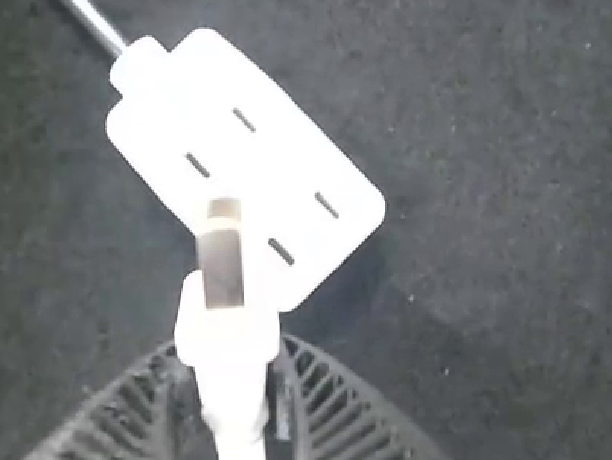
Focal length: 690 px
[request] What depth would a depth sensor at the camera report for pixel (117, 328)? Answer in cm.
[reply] Measured from the camera, pixel (117, 328) is 14.0 cm away.
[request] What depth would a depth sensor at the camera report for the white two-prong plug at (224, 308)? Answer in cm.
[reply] Measured from the camera, the white two-prong plug at (224, 308) is 10.9 cm away.
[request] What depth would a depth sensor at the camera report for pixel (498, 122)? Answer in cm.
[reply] Measured from the camera, pixel (498, 122) is 14.8 cm away.
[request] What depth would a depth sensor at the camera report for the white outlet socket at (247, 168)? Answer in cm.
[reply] Measured from the camera, the white outlet socket at (247, 168) is 12.2 cm away.
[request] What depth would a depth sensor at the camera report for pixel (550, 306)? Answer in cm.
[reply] Measured from the camera, pixel (550, 306) is 14.7 cm away.
